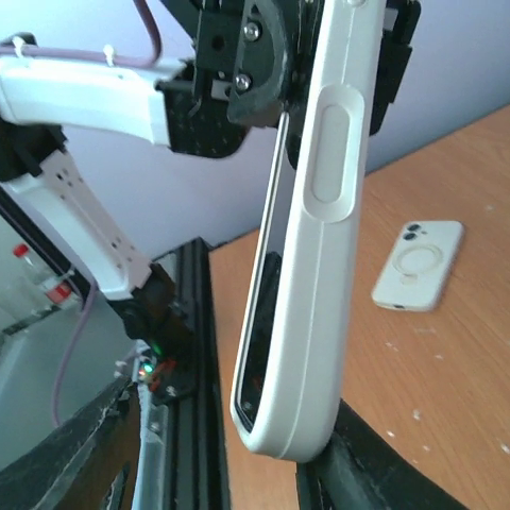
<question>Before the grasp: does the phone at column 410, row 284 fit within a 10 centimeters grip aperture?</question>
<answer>yes</answer>
